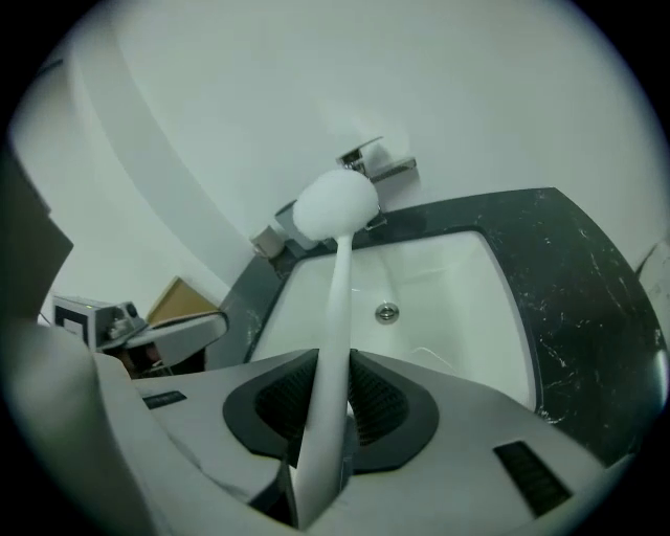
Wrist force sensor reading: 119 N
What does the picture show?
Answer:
A gripper holds a white brush-like tool with a rounded head above a white sink set in a dark, marbled countertop.
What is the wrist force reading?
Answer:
The wrist force sensor reads 119 N.
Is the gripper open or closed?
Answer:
It is closed around a white handle.
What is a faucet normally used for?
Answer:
It is used to turn water on and off and control its flow.
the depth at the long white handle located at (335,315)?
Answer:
11.2 cm
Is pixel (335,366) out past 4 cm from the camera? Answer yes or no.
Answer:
yes
